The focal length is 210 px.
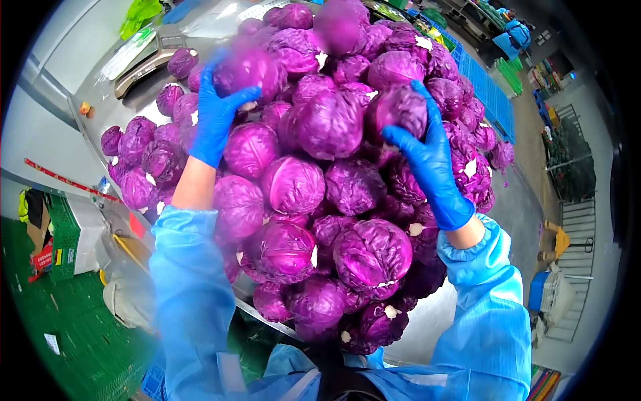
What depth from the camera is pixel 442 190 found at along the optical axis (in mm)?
217

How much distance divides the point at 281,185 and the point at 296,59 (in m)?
0.265

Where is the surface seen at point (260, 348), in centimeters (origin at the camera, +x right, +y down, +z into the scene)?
(-25.5, 72.9, 76.1)

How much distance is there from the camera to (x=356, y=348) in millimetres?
373

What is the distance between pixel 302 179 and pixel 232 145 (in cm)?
14.0

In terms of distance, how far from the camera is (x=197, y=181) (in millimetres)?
261

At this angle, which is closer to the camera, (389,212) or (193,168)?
(193,168)

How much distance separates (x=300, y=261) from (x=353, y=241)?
91mm

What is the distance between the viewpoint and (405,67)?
11.79 inches

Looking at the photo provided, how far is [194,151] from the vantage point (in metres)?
0.266

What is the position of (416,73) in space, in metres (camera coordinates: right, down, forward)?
(0.198, -0.236, 0.307)

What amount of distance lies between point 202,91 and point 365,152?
31.0cm

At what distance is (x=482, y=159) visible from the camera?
17.47 inches

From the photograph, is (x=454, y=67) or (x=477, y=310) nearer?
(x=477, y=310)

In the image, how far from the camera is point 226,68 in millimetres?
247

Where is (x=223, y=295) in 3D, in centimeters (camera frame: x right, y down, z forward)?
(-13.8, 15.2, 26.8)

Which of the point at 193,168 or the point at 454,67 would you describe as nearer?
the point at 193,168

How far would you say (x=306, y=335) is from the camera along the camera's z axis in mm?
392

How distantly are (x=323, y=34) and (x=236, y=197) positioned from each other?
1.260 ft

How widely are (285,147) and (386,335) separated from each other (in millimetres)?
431

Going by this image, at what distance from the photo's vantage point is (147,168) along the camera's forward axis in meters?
0.328
